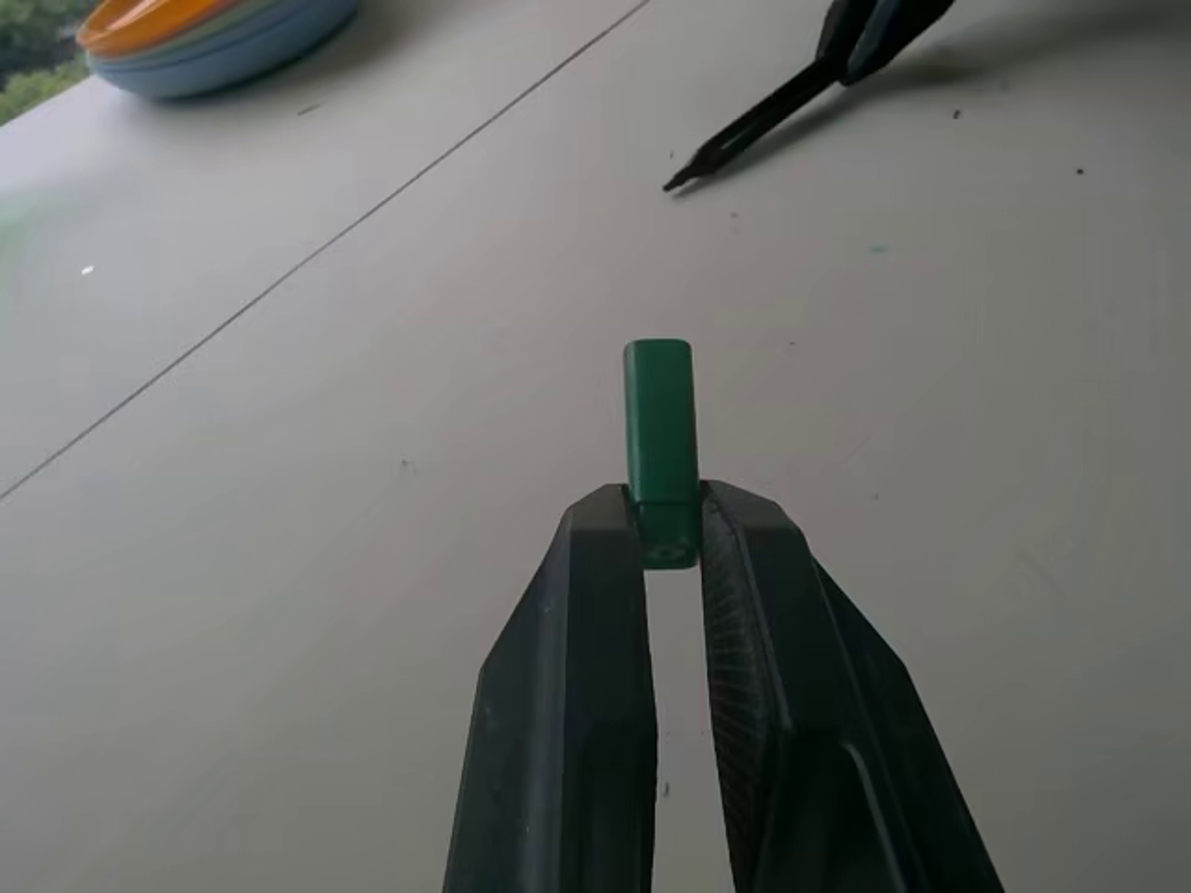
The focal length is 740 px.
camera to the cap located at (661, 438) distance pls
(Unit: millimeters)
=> 100
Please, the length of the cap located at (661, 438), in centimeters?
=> 3
